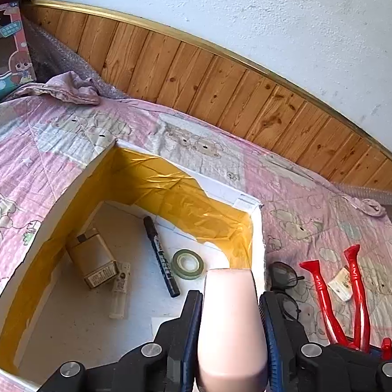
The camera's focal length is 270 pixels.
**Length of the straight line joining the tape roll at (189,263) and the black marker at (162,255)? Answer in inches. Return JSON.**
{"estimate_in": 1.8}

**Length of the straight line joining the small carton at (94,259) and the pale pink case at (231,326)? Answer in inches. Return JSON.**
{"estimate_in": 9.6}

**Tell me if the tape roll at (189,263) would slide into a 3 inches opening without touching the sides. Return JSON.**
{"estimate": true}

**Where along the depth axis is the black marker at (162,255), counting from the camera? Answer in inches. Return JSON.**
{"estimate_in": 14.7}

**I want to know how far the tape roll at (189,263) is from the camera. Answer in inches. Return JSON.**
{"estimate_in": 15.7}

